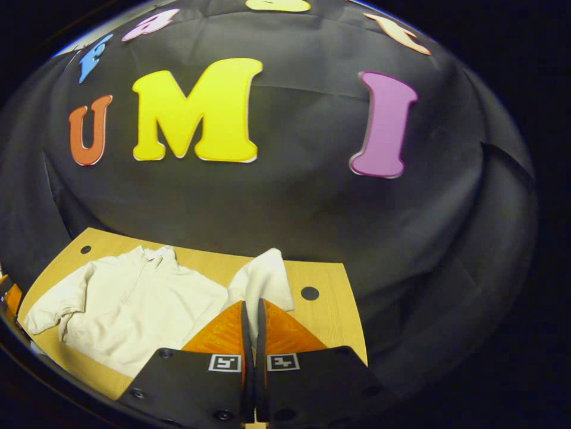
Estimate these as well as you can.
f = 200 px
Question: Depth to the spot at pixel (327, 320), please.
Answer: 0.426 m

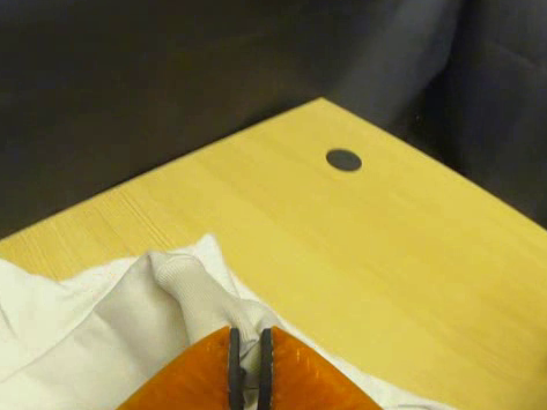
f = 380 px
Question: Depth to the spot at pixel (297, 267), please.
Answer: 0.349 m

